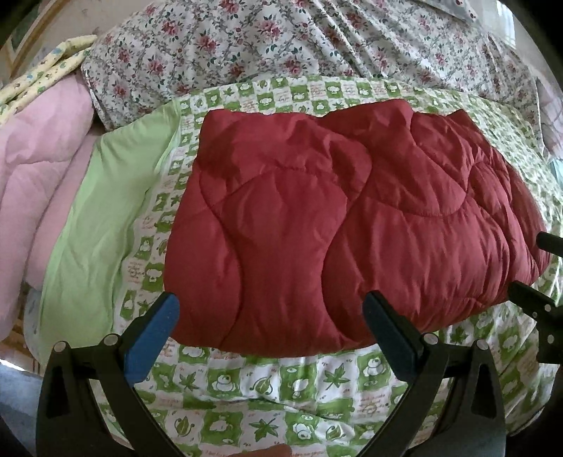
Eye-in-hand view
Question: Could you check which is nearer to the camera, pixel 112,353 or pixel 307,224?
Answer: Pixel 112,353 is closest.

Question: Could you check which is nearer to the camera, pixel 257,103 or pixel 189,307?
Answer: Pixel 189,307 is closest.

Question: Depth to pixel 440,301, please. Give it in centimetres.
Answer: Roughly 12.2cm from the viewpoint.

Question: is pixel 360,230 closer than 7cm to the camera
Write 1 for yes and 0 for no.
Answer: 0

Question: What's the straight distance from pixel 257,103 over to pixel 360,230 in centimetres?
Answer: It comes to 42.2cm.

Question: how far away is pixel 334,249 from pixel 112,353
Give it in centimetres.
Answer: 14.9cm

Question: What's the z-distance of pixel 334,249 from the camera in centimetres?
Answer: About 15.6cm.

